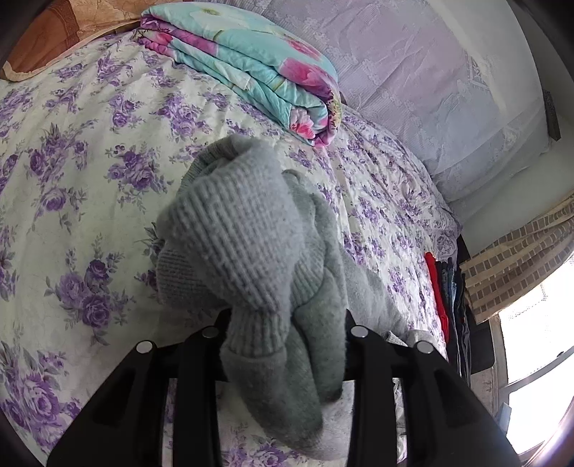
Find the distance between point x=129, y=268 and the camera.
Approximately 4.7 inches.
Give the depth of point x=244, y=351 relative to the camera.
Approximately 2.5 inches.
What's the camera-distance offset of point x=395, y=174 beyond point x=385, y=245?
Approximately 10.7 inches.
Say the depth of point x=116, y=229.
Approximately 4.8 inches.
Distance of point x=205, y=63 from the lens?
Approximately 10.5 inches.
